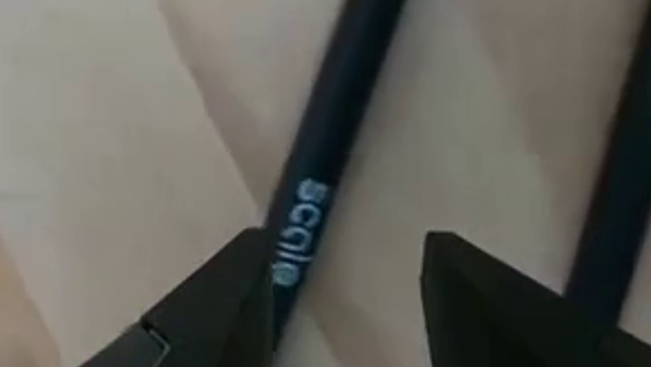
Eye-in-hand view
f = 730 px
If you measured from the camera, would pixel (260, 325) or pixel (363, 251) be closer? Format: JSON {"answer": "pixel (260, 325)"}
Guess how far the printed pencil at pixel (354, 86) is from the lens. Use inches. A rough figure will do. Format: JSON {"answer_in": 5}
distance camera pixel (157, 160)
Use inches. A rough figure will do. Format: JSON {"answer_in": 5}
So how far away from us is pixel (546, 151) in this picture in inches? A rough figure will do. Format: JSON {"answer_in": 5}
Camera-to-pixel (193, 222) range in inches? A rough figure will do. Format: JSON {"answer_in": 5}
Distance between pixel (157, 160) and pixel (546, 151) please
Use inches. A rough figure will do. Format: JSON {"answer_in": 3}
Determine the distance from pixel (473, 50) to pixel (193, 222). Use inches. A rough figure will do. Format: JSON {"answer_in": 2}
